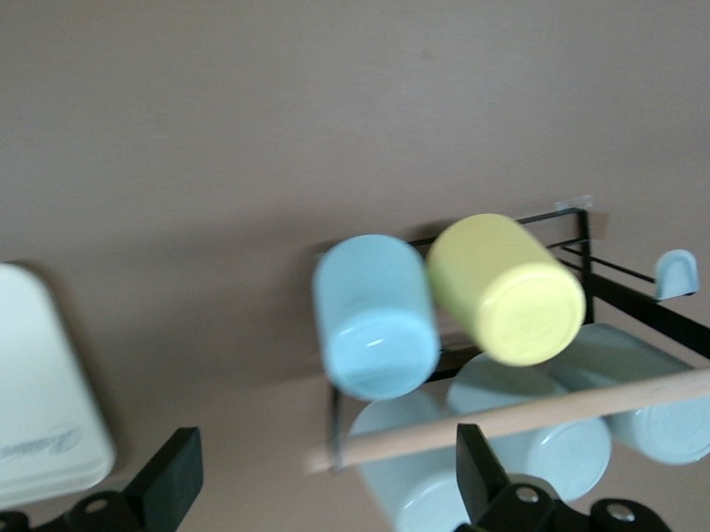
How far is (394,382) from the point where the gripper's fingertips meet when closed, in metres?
0.068

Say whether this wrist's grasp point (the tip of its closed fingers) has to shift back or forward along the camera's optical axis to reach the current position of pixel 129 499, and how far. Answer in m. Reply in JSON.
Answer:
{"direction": "back", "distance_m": 0.054}

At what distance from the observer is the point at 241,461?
414mm

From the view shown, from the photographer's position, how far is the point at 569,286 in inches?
8.28

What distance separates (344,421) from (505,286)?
25.7cm

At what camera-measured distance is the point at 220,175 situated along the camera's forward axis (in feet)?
1.129

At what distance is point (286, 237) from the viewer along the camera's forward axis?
360 millimetres

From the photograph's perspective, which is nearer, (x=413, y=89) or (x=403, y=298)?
(x=403, y=298)

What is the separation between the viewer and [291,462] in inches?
16.40

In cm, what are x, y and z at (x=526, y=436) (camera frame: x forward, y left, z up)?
(23.4, -9.2, -9.1)

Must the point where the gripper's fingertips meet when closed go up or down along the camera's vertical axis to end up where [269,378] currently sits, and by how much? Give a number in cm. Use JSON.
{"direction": "down", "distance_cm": 3.6}

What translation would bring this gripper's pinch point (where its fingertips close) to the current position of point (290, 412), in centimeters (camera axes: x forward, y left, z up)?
(23.8, 5.4, -7.1)

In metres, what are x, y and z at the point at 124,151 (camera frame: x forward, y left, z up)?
(0.336, 0.184, 0.094)

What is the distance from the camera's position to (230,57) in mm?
322

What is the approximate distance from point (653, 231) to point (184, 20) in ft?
1.381

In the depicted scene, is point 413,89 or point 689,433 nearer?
point 689,433

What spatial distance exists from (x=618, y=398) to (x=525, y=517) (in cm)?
14.7

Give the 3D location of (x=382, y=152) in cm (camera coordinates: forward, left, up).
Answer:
(34.7, -1.9, 9.6)

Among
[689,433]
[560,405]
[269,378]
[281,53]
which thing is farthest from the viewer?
[269,378]

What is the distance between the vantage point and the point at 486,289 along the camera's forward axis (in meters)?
0.213

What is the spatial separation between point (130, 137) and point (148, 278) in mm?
114

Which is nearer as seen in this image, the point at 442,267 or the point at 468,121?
the point at 442,267

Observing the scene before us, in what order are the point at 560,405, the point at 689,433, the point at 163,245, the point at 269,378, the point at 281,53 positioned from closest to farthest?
1. the point at 560,405
2. the point at 689,433
3. the point at 281,53
4. the point at 163,245
5. the point at 269,378

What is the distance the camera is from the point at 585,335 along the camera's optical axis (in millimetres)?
298

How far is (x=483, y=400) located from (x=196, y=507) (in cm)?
32.2

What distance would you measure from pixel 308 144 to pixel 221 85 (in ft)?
0.259

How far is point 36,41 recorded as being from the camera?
0.313 metres
